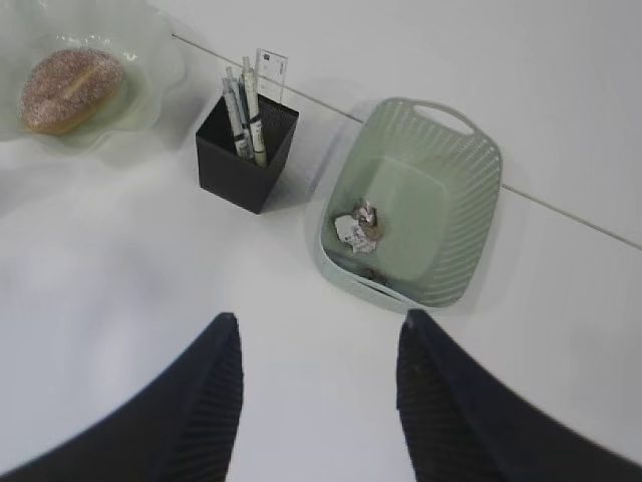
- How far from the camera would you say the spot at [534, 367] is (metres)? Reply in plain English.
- About 0.524 m from the camera.
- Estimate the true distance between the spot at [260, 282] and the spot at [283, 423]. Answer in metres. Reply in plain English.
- approx 0.136 m
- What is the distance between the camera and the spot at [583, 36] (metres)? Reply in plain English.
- Depth: 0.716 m.
